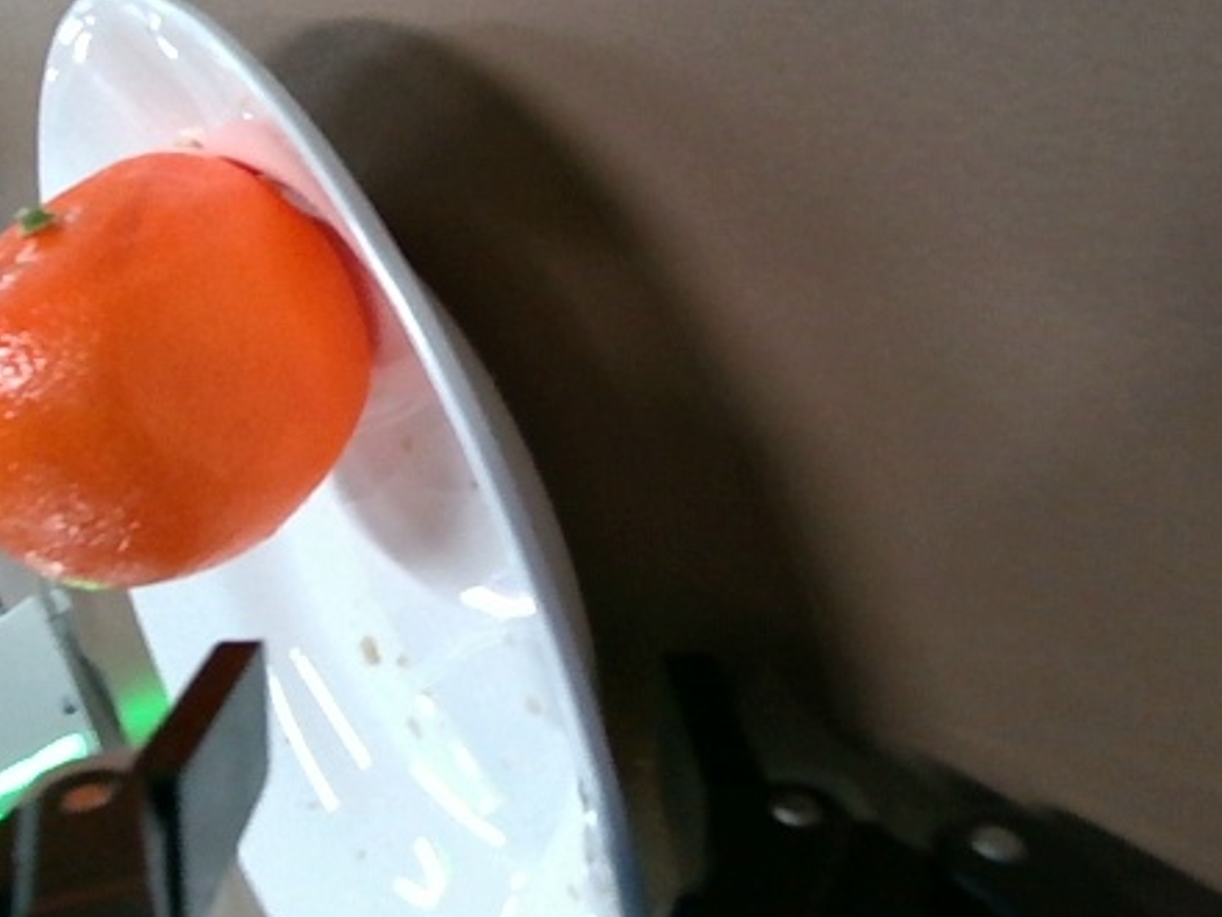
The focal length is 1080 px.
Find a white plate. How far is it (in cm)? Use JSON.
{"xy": [437, 823], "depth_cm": 21.2}
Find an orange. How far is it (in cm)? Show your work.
Position in the image: (134, 387)
Endpoints: (8, 550), (281, 196)
Size in the image = √((281 − 8)² + (550 − 196)²) = 447 px
Real size ≈ 6.6 cm
Distance from the camera = focal length × real size / size in the image = 1080 × 6.6 / 447 = 15.9 cm
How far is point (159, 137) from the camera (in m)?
0.194
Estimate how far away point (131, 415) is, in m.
0.149
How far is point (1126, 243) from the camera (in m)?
0.083
